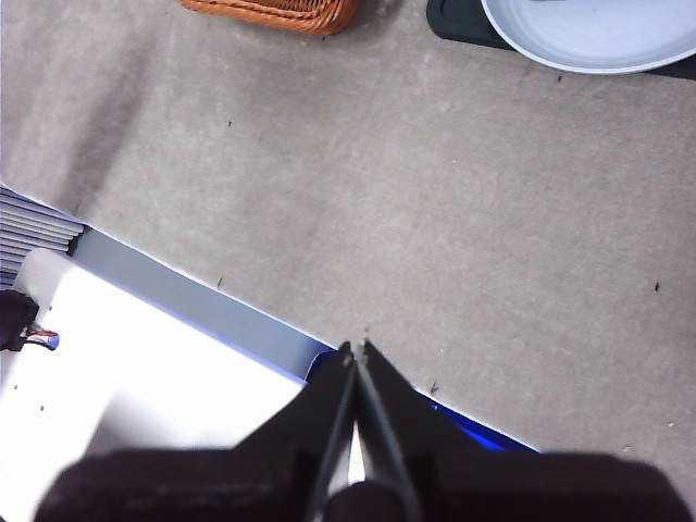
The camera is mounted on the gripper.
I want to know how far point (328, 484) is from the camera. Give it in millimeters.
86 mm
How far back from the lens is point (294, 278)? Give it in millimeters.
425 mm
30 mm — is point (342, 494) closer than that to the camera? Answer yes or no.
No
